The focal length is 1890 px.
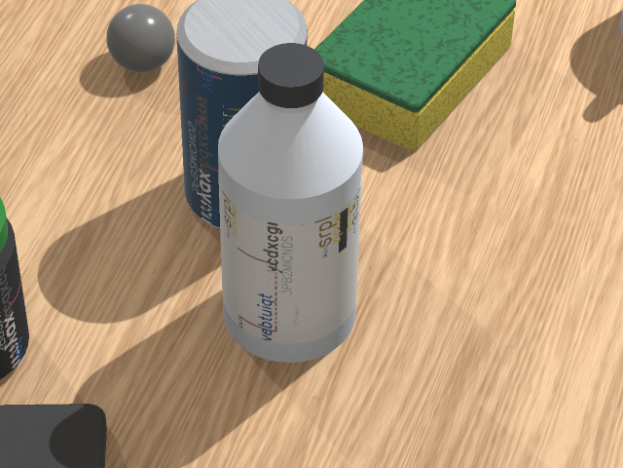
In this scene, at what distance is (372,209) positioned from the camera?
103.4cm

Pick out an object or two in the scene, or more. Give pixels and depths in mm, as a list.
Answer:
- ball (140,38): 1078 mm

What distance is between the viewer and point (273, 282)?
0.916m

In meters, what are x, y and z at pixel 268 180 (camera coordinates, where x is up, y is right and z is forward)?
(0.024, -0.020, 0.872)

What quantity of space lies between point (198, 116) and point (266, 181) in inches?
4.16

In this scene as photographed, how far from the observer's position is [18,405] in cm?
92.5

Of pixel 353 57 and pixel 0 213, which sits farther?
pixel 353 57

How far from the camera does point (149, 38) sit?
1079 mm

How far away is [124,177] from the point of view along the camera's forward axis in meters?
1.048

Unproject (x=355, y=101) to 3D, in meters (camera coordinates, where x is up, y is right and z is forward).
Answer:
(0.074, 0.025, 1.063)

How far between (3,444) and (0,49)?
30.1cm

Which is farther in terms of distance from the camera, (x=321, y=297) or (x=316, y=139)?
(x=321, y=297)

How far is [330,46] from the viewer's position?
3.511ft

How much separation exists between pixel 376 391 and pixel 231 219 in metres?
0.119

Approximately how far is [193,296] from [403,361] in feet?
0.382

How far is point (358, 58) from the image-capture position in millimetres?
1064

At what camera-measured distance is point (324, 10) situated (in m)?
1.148

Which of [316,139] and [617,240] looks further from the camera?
[617,240]
